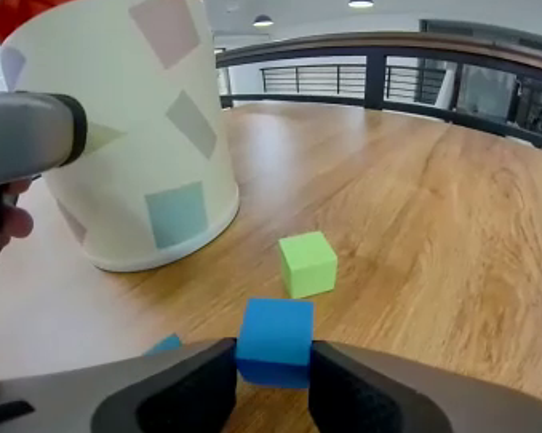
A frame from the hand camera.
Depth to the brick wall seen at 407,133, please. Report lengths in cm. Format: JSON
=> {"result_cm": null}
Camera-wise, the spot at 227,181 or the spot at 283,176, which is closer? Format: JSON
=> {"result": "spot at 227,181"}
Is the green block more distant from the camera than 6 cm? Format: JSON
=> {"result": true}
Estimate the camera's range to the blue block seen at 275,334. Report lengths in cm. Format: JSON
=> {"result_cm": 9.4}
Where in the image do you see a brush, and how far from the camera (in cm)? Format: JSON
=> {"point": null, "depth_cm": null}
